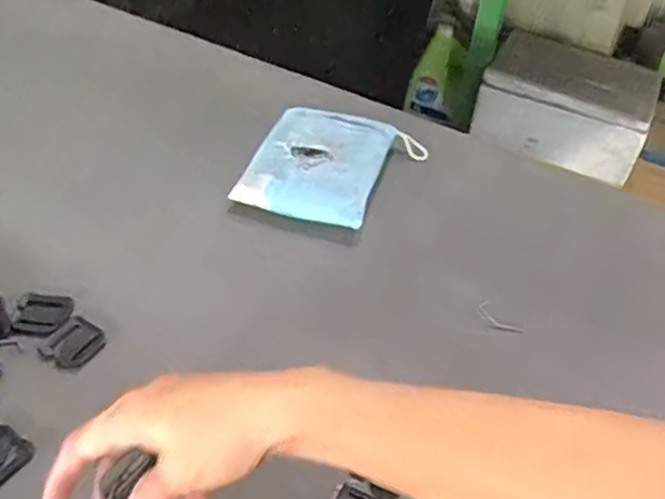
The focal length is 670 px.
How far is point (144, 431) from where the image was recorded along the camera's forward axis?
1.070ft

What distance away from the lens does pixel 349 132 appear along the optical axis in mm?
666

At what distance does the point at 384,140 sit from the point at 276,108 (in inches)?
6.69

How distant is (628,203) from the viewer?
676 mm

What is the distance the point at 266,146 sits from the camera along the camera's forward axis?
0.623 m

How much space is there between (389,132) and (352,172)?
3.68 inches

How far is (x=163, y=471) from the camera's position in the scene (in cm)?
32.1

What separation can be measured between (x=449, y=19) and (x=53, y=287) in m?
1.486

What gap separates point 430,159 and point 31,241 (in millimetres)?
387

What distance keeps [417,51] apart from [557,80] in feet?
1.210

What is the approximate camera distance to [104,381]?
460 mm

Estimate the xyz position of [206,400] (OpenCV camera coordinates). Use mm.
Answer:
(-59, 71, 317)

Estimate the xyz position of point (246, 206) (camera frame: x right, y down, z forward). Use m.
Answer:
(-0.076, -0.038, 0.595)

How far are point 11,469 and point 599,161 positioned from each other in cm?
154.4

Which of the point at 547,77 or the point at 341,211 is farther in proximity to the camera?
the point at 547,77

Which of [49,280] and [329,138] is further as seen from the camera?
[329,138]

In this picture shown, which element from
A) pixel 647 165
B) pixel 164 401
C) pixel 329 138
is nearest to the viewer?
pixel 164 401

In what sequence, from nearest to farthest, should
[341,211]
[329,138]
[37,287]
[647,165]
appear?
[37,287] → [341,211] → [329,138] → [647,165]

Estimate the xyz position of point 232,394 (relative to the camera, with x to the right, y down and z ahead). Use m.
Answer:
(-0.046, 0.067, 0.313)

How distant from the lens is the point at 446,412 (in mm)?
297

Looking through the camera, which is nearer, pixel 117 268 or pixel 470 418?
pixel 470 418

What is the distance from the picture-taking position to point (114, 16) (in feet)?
2.736

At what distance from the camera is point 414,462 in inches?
11.71
